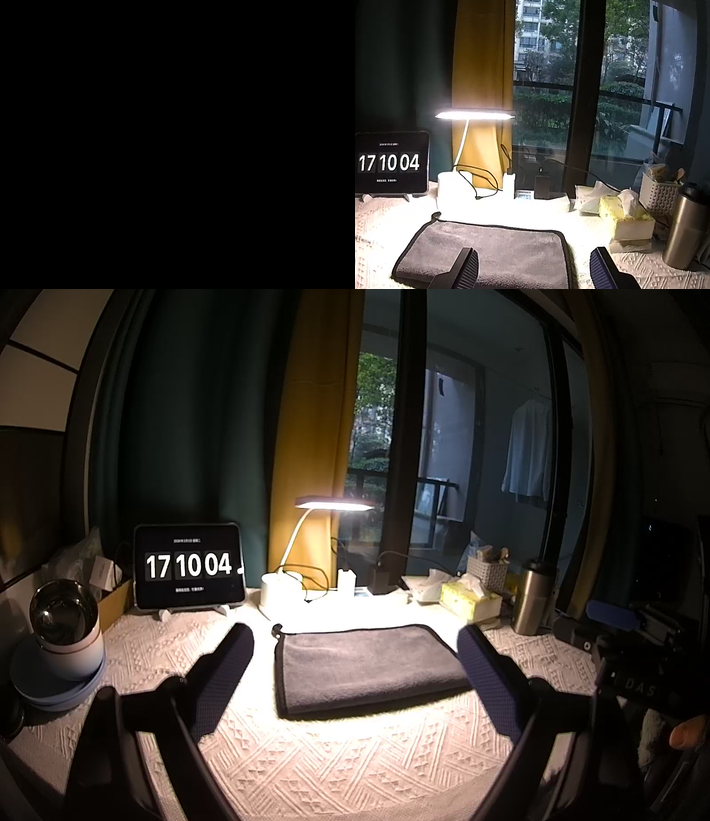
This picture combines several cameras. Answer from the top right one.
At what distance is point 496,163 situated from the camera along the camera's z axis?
0.63 m

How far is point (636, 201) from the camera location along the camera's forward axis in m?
0.47

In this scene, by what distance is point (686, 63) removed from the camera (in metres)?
1.91

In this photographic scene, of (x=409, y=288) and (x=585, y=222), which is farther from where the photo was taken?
(x=585, y=222)

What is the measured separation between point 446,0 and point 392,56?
0.722ft

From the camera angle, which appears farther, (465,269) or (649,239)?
(649,239)

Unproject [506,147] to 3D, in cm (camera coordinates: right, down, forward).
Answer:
(-7.1, 0.9, 64.6)

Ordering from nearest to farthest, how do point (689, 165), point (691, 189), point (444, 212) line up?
point (691, 189)
point (444, 212)
point (689, 165)

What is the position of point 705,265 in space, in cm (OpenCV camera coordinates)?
(36.4, 23.0, 34.8)

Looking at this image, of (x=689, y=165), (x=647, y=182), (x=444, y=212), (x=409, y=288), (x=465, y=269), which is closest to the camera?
(x=465, y=269)

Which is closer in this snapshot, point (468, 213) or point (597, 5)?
point (468, 213)

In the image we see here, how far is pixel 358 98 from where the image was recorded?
0.60 metres

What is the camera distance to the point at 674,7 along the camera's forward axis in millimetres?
1661

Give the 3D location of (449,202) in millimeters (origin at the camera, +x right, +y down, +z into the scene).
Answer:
(-212, 143, 565)

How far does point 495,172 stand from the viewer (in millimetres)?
637

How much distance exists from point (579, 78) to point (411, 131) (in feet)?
1.73

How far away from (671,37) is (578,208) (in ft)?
7.01

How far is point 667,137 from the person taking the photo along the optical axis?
2250 mm

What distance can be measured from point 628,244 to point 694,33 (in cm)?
239.5

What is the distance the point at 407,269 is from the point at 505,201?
1.044ft

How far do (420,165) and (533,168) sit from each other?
32.4 cm

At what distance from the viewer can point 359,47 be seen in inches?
21.62

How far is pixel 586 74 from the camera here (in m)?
0.70
